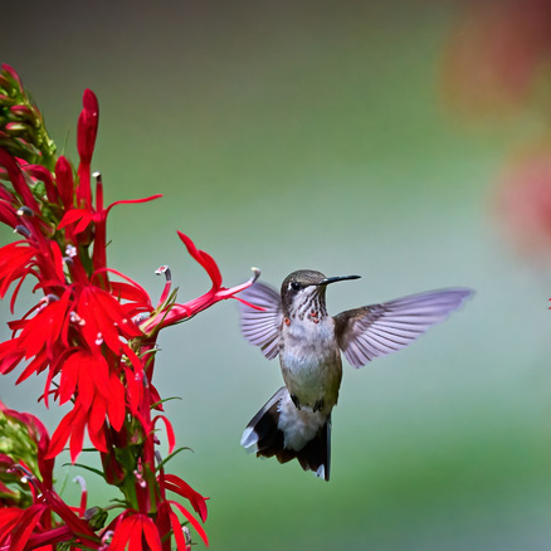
Judging by eye, the hummingbird at pixel (321, 357) is 46 centimetres from the camera.
Along the camera's viewing axis, point (366, 215) is 61 centimetres out.
Point (473, 179) has a depth from the camera of 61 centimetres.
The nearer to the camera, of point (322, 381) and point (474, 376), is point (322, 381).
The real-world distance between point (366, 215) and the hummingbird at pixel (321, 357) is approximately 16 centimetres.
As the crow flies, point (322, 381) to point (474, 376) is 15 centimetres.
